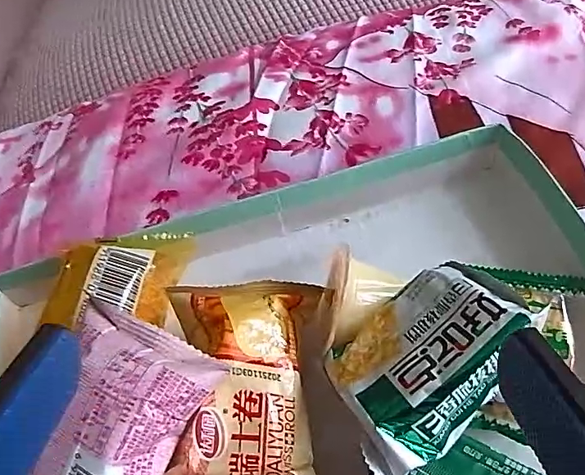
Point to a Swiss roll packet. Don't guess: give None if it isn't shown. column 251, row 413
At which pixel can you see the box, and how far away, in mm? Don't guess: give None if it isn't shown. column 400, row 167, 243 mm
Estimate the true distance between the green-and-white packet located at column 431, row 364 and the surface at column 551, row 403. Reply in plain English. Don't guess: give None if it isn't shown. Estimated: 68 mm.
